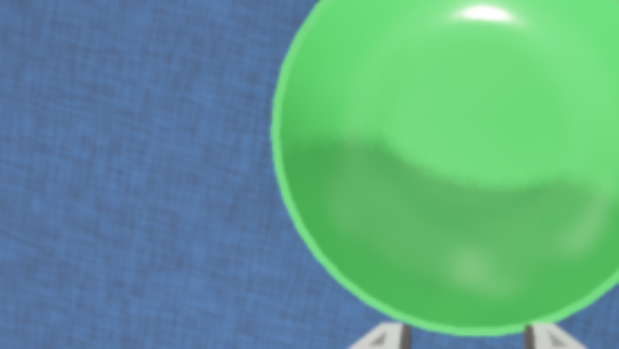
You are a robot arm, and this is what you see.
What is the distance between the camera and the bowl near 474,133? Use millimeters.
about 284 mm

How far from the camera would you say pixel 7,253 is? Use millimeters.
about 368 mm

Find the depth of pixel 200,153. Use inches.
about 12.9 in

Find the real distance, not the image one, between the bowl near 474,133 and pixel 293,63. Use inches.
about 3.0 in

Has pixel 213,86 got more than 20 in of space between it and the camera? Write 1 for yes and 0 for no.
0

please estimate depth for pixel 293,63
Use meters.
about 0.268 m

